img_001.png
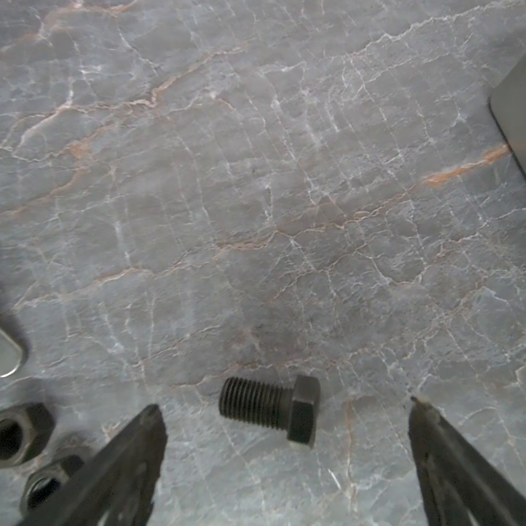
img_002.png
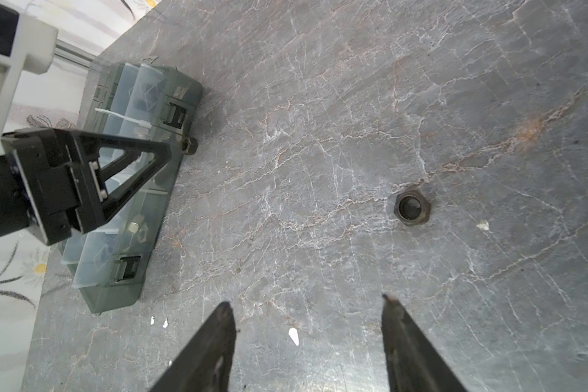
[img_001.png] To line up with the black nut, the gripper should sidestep left.
